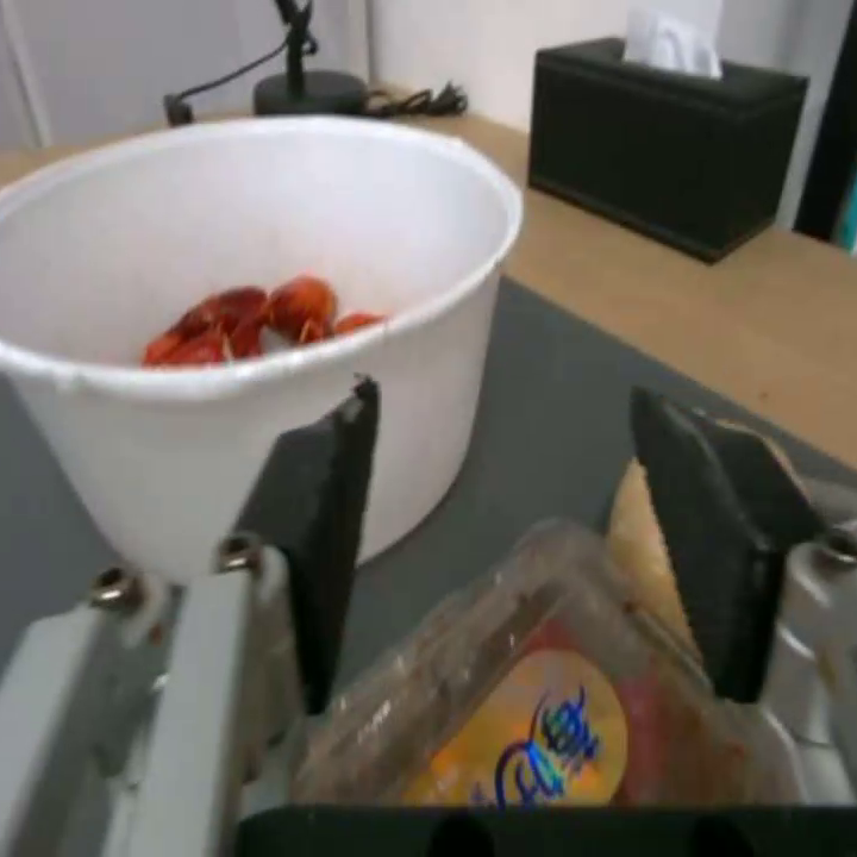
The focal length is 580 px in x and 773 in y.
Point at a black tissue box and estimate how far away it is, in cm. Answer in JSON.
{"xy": [676, 156], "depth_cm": 49.4}
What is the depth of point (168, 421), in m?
0.171
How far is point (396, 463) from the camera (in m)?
0.230
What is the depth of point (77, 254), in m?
0.279
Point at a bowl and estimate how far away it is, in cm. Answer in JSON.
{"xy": [88, 254], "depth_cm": 28.4}
